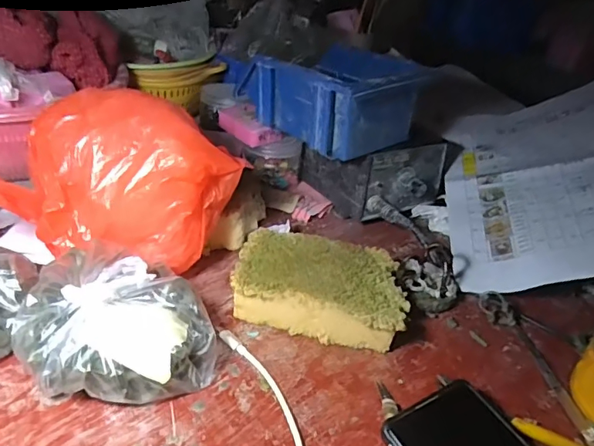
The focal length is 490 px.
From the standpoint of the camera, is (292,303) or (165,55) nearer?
(292,303)

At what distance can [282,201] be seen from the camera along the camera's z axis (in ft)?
1.83

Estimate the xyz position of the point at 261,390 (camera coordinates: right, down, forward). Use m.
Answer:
(-0.025, 0.119, 0.347)

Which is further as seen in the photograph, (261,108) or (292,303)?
(261,108)

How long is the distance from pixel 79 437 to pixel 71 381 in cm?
3.5

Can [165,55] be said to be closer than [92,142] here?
No

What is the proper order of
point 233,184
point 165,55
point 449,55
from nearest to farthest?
point 233,184, point 165,55, point 449,55

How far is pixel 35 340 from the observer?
12.43 inches

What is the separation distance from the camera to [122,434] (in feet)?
1.01

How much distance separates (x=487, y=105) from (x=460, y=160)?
0.599ft

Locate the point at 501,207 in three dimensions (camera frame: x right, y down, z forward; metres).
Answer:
(0.217, -0.016, 0.520)

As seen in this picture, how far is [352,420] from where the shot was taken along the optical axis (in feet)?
1.10

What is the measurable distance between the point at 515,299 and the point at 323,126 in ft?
0.81

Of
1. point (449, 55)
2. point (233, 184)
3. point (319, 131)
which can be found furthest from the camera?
point (449, 55)

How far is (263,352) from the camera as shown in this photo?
1.243 feet

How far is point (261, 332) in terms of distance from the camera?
15.54 inches

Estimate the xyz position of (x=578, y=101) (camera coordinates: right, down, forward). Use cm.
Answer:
(34.7, -15.0, 60.5)

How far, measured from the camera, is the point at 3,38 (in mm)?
478

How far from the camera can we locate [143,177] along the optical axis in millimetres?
377

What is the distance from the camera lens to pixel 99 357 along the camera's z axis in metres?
0.31

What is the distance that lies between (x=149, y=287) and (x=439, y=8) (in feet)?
2.30

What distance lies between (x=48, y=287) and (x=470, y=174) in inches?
17.74

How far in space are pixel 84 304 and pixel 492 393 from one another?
0.984 feet
